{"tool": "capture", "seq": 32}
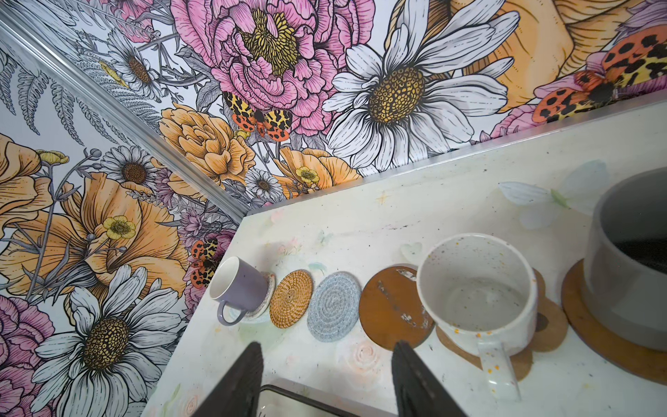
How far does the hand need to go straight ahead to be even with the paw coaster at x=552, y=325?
9.9 cm.
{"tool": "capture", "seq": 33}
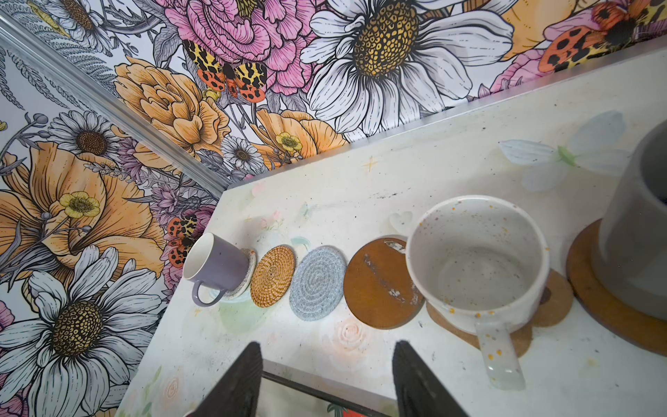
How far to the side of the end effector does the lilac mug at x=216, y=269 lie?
19.2 cm to the left.
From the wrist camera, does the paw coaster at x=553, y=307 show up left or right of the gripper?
Right.
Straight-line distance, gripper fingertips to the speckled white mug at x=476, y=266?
21.4 cm.
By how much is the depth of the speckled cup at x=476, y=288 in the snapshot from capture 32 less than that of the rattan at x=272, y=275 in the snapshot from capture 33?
14.9 cm.
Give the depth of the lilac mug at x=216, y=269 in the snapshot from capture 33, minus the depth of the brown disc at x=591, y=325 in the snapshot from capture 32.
20.4 cm.
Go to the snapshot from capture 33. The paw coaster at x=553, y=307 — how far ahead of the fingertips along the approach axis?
8.7 cm.
